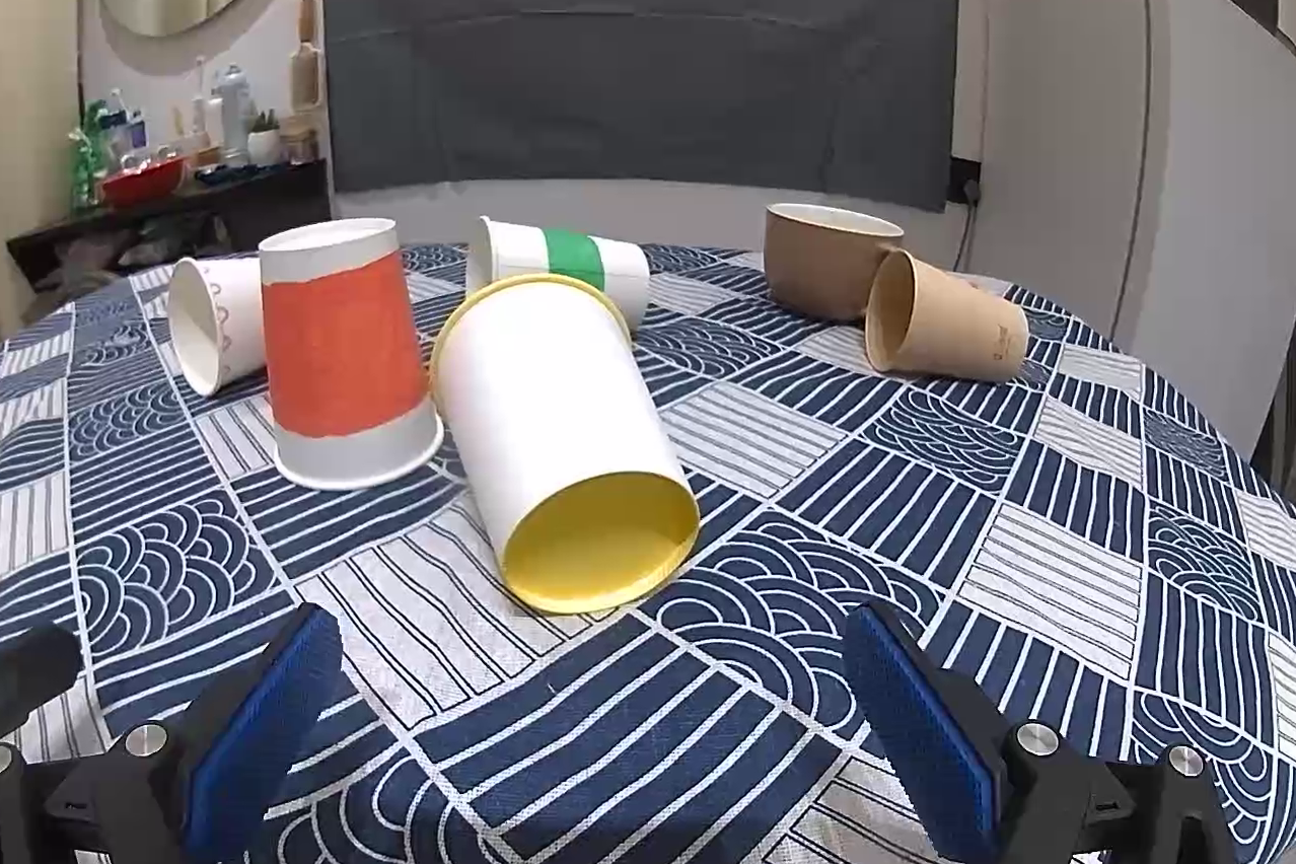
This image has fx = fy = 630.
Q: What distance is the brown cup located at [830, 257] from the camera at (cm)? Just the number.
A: 36.3
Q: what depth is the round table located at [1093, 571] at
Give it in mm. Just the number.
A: 173
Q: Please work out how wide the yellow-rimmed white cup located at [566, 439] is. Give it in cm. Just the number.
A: 5.5
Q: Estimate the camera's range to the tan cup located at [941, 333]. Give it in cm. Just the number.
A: 28.9
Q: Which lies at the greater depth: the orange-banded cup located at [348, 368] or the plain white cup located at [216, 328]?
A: plain white cup
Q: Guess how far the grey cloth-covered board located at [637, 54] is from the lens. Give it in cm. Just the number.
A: 91.8
